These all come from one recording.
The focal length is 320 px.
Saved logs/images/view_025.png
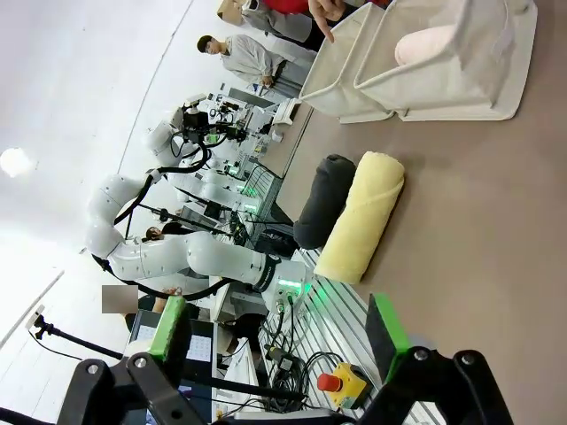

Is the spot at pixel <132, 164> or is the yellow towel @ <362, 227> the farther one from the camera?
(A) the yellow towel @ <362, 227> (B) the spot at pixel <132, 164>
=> (B) the spot at pixel <132, 164>
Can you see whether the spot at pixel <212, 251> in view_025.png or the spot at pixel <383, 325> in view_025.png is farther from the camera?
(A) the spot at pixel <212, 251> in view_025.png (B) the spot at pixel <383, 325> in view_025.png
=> (A) the spot at pixel <212, 251> in view_025.png
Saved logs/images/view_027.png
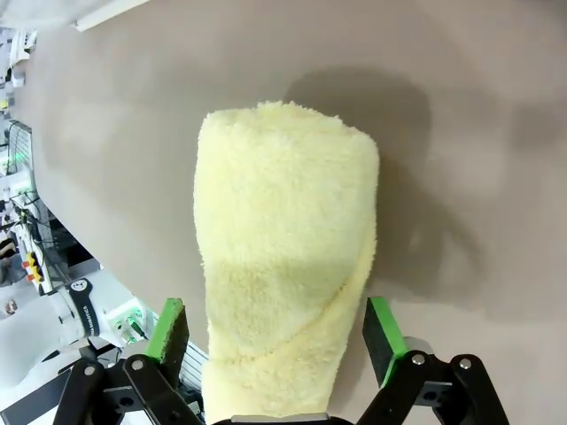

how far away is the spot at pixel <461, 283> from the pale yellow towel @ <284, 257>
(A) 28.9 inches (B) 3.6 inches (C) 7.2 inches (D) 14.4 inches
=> (B) 3.6 inches
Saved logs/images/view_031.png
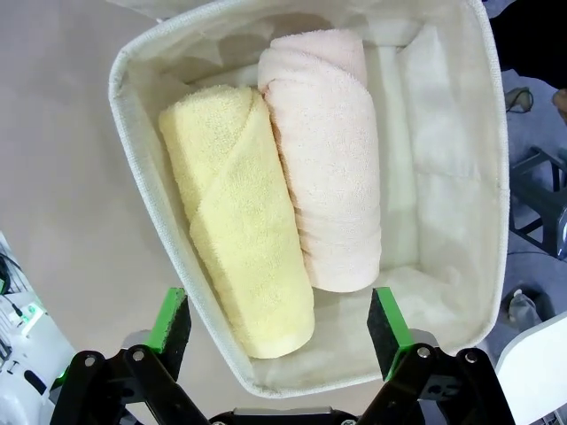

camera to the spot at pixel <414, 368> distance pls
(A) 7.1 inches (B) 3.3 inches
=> (B) 3.3 inches
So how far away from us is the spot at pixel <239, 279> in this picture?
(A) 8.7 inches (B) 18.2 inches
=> (A) 8.7 inches
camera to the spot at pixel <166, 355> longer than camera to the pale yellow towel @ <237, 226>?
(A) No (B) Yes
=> (A) No
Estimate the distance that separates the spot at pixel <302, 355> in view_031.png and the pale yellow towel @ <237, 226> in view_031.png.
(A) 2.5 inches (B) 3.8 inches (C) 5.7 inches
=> (C) 5.7 inches
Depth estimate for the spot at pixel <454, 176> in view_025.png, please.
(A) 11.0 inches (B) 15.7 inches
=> (B) 15.7 inches
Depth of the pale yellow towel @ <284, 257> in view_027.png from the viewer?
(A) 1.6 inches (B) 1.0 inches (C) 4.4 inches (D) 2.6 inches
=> (C) 4.4 inches
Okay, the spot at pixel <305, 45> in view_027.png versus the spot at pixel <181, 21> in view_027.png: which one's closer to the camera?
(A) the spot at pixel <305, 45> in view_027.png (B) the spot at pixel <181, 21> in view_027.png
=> (A) the spot at pixel <305, 45> in view_027.png
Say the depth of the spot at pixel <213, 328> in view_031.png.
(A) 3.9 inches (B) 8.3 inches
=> (B) 8.3 inches
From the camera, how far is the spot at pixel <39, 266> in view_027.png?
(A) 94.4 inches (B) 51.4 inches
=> (B) 51.4 inches
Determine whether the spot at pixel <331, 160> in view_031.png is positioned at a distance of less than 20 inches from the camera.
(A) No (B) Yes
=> (B) Yes
